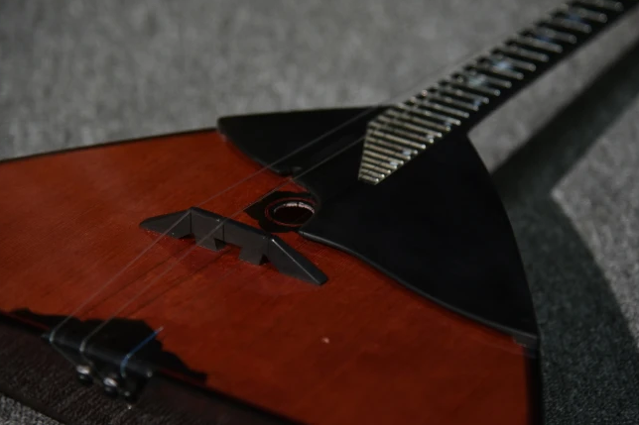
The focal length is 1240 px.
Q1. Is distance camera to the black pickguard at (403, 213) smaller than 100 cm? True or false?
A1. True

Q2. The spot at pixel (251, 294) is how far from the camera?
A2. Approx. 66.1 cm

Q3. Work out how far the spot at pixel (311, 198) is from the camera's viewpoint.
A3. Approx. 73.3 cm

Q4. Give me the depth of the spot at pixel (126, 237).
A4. Approx. 69.7 cm

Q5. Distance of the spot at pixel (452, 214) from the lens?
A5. Approx. 71.4 cm

